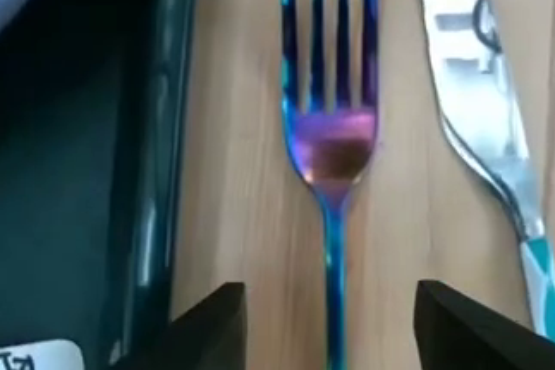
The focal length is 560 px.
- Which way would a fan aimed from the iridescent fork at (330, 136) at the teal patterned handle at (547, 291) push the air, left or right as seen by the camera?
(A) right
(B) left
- A
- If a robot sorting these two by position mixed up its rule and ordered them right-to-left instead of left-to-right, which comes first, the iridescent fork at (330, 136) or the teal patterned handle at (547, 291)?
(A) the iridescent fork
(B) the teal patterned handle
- B
